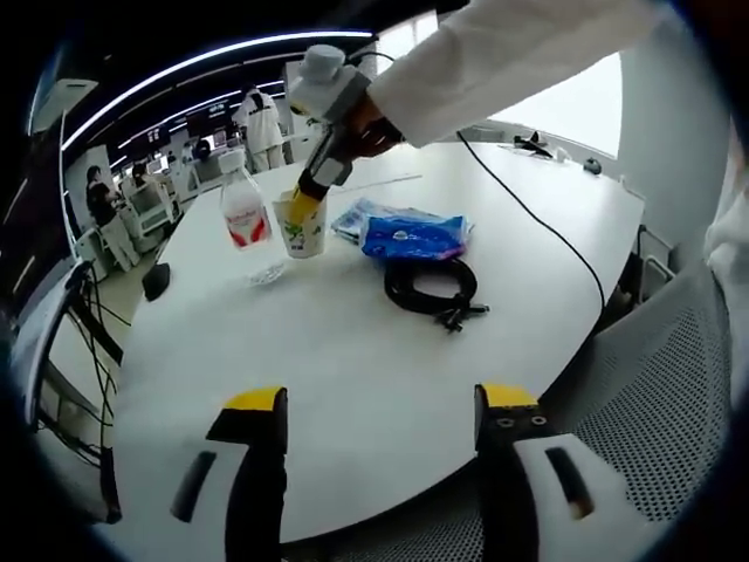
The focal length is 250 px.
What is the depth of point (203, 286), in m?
0.313
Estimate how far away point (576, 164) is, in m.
1.162
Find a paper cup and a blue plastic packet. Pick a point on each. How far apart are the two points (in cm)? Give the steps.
Paper cup: pixel (302, 239), depth ≈ 29.4 cm
Blue plastic packet: pixel (389, 237), depth ≈ 32.1 cm
Gap across the image ≈ 10.8 cm
Depth gap = 32.1 − 29.4 = 2.7 cm
Total distance = √(gap across the image² + depth gap²) = √(10.8² + 2.7²) = 11.1 cm
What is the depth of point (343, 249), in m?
0.363
